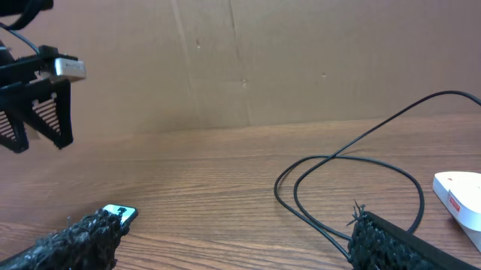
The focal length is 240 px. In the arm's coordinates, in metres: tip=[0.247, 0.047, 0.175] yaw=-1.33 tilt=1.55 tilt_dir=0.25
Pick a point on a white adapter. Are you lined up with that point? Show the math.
White adapter: pixel (456, 184)
Going straight down, the gripper lands: below the image
Error right in the image ≈ 0.241 m
Error up in the image ≈ 0.171 m
Image right, in the arm's axes = (cos(yaw), sin(yaw)) = (cos(-1.33), sin(-1.33)) = (0.238, -0.971)
Image up, in the arm's axes = (-sin(yaw), cos(yaw)) = (0.971, 0.238)
Move = error right × image right + error up × image up = 0.241 × (0.238, -0.971) + 0.171 × (0.971, 0.238) = (0.223, -0.193) m
Goal = tip + move = (0.247, 0.047) + (0.223, -0.193) = (0.470, -0.146) m
Distance to move = √(0.223² + (-0.193)²) = 0.295 m
Lined up (within 0.02 m)? 0.295 ≥ 0.02, so no
